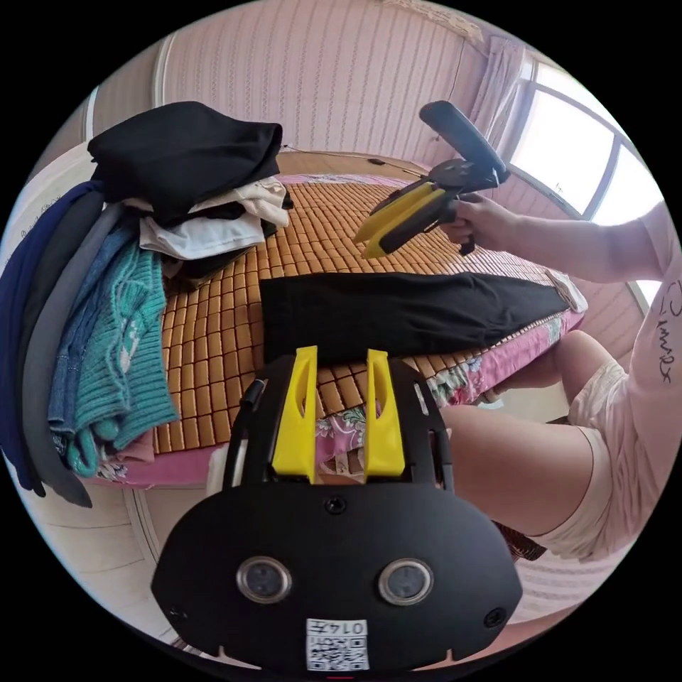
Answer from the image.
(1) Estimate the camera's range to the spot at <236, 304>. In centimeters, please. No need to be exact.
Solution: 32 centimeters from the camera.
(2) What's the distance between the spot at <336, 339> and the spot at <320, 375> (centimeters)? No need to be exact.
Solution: I get 6 centimeters.
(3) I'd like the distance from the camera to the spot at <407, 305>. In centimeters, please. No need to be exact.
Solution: Somewhere near 35 centimeters.
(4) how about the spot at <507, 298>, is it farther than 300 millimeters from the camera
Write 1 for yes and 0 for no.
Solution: 1
